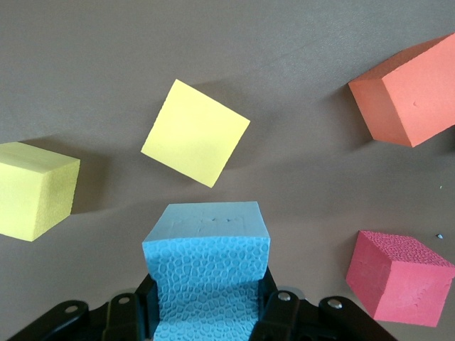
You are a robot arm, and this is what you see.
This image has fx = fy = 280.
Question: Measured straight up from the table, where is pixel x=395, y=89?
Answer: 55 millimetres

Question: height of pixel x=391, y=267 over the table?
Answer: 58 millimetres

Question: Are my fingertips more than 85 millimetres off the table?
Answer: Yes

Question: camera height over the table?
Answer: 265 millimetres

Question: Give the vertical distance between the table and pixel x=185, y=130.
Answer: 59 millimetres

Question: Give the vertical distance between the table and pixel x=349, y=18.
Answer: 0 millimetres

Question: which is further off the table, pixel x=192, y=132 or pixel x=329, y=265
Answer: Pixel x=192, y=132

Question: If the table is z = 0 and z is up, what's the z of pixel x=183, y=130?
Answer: 59 millimetres

